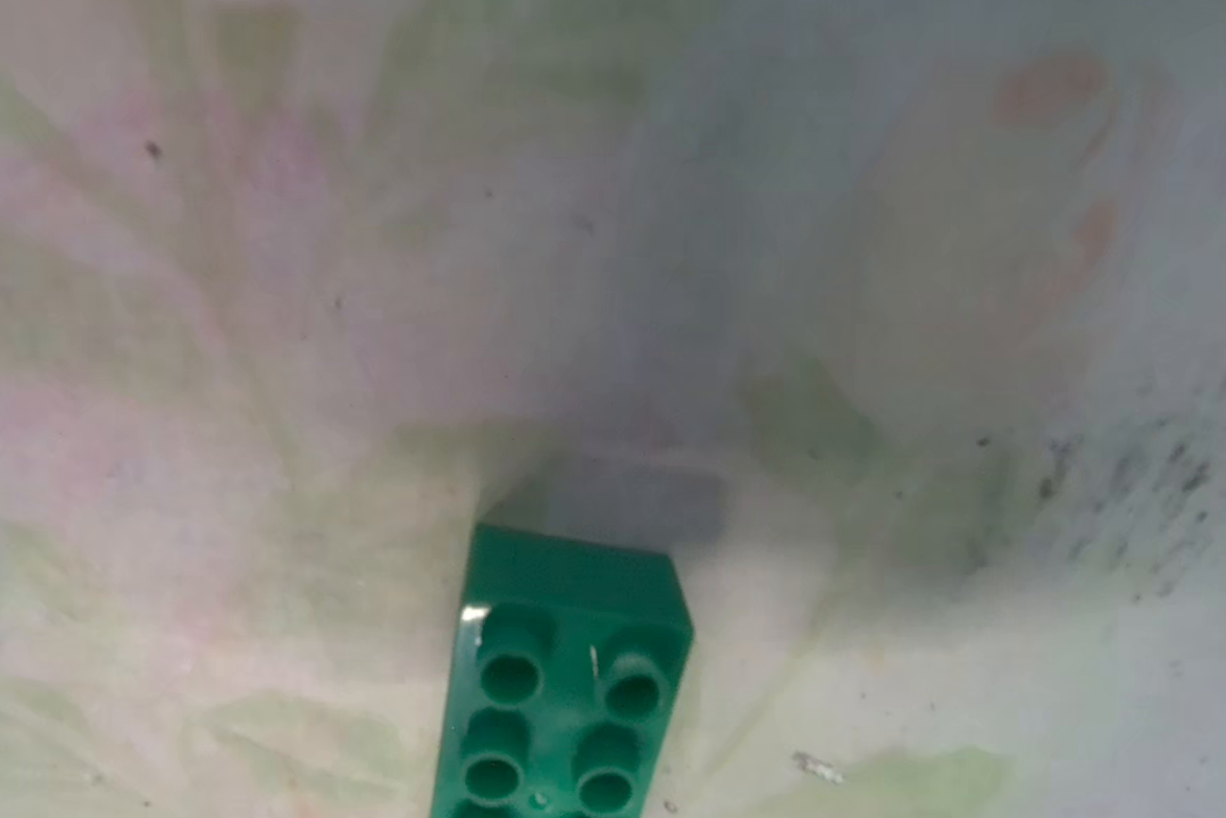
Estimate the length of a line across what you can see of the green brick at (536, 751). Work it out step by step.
Actual size ≈ 3.0 cm
Edges: (442, 737), (654, 770)
Apparent size = sqrt((654 - 442)^2 + (770 - 737)^2) = 215 px
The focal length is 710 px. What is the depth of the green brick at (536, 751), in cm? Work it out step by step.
Distance = focal length * actual size / apparent size = 710 * 3.0 / 215 = 9.9 cm
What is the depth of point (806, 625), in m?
0.118
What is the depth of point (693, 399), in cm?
10.2
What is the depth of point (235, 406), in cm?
10.0
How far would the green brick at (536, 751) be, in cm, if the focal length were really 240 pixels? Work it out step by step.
Distance = focal length * actual size / apparent size = 240 * 3.0 / 215 = 3.3 cm
